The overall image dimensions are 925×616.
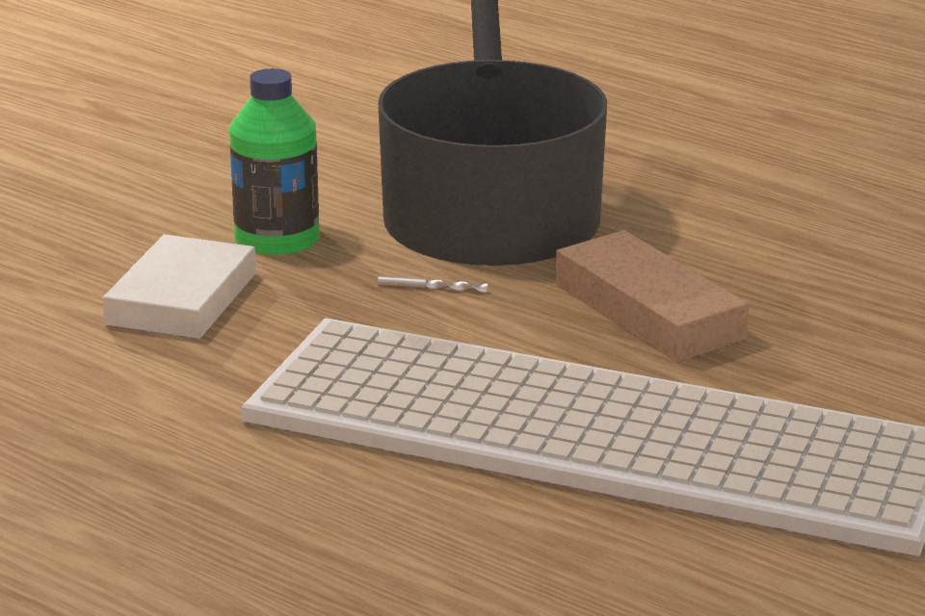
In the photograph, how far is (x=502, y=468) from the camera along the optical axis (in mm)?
1399

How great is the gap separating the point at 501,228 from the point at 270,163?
0.568 feet

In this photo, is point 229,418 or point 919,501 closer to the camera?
point 919,501

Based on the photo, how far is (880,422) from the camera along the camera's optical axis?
1.426 meters

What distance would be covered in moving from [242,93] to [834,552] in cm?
81.6

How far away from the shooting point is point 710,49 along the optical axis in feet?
6.722

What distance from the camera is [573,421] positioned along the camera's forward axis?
1.427 metres

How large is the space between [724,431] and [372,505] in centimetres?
22.5

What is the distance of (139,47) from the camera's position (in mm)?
2052

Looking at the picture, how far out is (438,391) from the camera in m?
1.460

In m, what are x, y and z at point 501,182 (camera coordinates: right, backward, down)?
(0.028, -1.628, -0.090)

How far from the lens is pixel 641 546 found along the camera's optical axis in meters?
1.332

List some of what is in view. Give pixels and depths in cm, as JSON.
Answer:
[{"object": "bottle", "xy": [274, 168], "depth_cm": 164.4}, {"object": "pot", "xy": [491, 182], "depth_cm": 162.7}]

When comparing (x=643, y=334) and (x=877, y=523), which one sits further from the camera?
(x=643, y=334)

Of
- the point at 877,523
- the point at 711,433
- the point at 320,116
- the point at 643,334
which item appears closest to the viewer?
the point at 877,523

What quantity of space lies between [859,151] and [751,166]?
9.6 cm

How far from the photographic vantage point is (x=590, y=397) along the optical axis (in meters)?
1.456

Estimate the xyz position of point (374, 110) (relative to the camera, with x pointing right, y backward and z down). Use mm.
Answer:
(-74, -1922, -167)
